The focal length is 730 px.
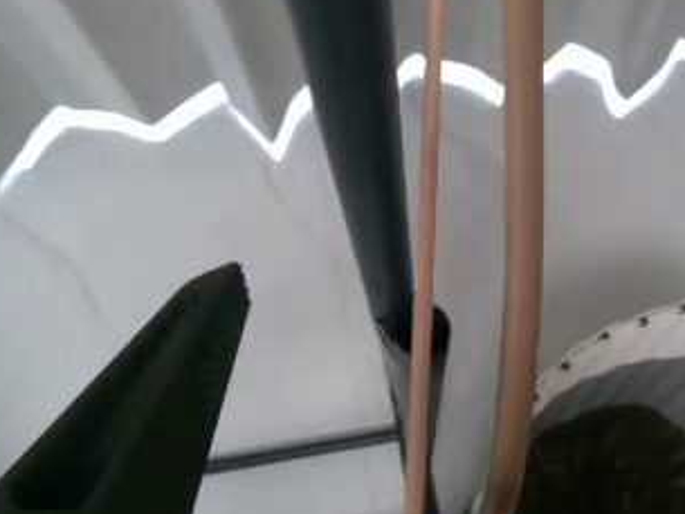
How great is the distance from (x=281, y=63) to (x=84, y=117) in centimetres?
34.1

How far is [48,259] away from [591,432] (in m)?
0.842

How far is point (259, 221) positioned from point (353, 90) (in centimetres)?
101.1

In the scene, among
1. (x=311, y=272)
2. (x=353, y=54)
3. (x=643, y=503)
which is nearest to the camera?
(x=353, y=54)

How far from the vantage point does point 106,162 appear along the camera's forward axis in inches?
48.42

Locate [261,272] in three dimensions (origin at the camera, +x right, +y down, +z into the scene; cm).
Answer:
(-11.7, 2.5, 113.7)

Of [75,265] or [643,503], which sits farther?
[75,265]

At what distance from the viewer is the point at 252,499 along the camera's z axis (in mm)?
1016

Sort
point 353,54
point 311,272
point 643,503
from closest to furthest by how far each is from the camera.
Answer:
1. point 353,54
2. point 643,503
3. point 311,272

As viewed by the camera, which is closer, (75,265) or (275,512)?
(275,512)

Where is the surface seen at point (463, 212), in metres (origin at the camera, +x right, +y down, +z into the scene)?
(0.195, -0.072, 1.147)

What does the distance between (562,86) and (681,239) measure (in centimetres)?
32.9

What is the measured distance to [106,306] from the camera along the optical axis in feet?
3.750

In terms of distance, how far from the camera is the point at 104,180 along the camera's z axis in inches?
48.02

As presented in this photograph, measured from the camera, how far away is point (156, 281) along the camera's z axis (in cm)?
115.0

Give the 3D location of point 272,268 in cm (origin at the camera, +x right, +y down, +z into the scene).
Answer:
(-10.0, 1.8, 114.0)

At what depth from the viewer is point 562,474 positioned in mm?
962

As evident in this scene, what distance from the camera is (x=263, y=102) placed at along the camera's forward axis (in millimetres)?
1127

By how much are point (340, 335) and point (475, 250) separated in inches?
9.70

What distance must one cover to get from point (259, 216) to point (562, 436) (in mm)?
572

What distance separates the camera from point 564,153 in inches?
45.94

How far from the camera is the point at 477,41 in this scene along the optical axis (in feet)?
3.628

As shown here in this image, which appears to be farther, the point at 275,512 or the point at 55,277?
the point at 55,277
